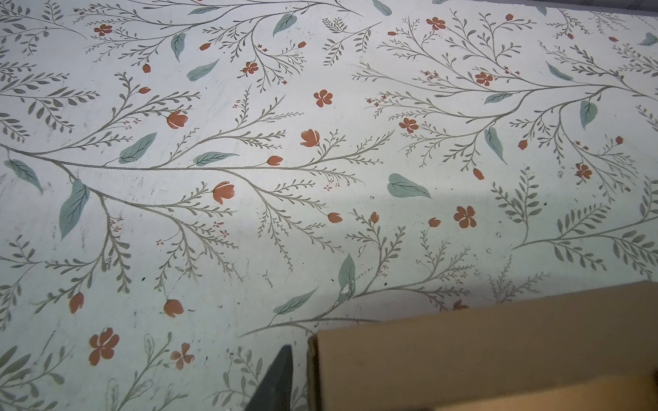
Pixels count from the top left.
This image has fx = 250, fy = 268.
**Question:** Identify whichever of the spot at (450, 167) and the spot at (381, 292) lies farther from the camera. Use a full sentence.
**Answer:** Of the pair the spot at (450, 167) and the spot at (381, 292), the one farther out is the spot at (450, 167).

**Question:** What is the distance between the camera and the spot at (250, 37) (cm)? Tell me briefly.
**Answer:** The spot at (250, 37) sits 24.4 centimetres from the camera.

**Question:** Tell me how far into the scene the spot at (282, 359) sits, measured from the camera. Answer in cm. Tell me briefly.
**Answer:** The spot at (282, 359) sits 8.3 centimetres from the camera.

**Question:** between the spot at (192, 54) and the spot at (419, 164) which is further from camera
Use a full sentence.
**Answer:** Comparing how far the spot at (192, 54) and the spot at (419, 164) are from the camera, the farther is the spot at (192, 54).

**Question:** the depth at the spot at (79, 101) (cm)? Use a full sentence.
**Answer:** Seen from the camera, the spot at (79, 101) lies at a depth of 21.2 centimetres.

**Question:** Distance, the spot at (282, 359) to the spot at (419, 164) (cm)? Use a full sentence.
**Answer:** The distance separating the spot at (282, 359) and the spot at (419, 164) is roughly 15.9 centimetres.

